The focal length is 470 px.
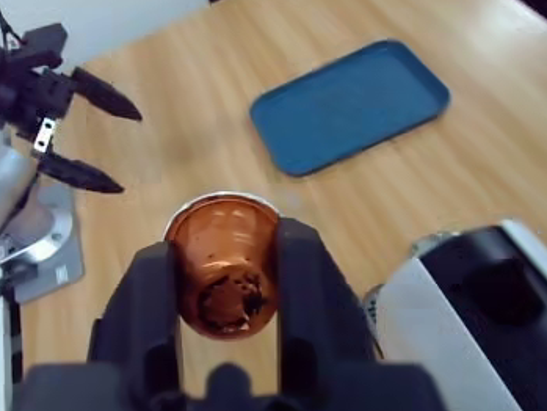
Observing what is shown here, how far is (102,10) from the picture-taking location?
0.880 m

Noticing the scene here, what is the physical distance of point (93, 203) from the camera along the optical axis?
0.665m

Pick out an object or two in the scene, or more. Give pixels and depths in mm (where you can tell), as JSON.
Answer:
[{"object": "white coffee machine", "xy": [541, 345], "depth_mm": 237}, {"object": "orange capsule", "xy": [220, 242]}]

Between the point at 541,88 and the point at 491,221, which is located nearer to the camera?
the point at 491,221

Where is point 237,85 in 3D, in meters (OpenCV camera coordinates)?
(-0.058, -0.187, 0.753)

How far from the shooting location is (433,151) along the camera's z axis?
600 millimetres

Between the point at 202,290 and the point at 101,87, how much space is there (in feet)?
1.434

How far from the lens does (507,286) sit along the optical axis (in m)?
0.260

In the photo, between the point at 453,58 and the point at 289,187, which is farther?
the point at 453,58

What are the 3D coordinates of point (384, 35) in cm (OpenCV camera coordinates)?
(16.3, -25.1, 74.7)

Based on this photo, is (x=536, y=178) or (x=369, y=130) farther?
(x=369, y=130)

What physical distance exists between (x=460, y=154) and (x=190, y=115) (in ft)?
1.271

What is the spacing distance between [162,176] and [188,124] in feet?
0.333

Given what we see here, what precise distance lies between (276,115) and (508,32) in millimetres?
329

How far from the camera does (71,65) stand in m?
0.923

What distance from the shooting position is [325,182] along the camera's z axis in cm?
60.6

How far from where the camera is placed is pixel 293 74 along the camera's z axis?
29.03 inches

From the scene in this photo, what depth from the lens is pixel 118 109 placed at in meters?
0.501
